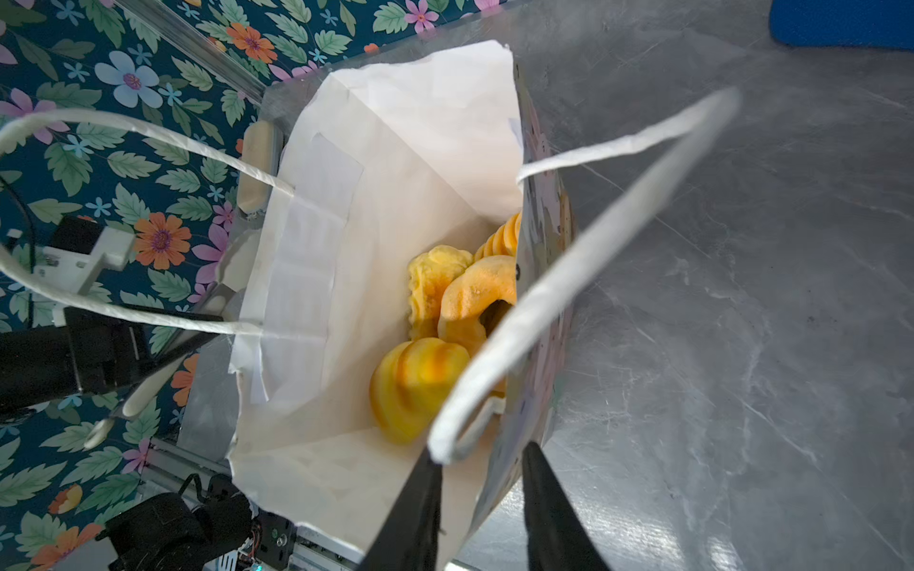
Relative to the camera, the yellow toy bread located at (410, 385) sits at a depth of 20.0 centimeters.
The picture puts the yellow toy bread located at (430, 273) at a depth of 27.3 centimeters.
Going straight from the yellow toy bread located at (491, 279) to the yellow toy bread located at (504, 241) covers 4.4 centimeters.
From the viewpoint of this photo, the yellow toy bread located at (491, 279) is 24.9 centimeters away.
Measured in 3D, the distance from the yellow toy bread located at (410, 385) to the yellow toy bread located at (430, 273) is 9.9 centimeters.
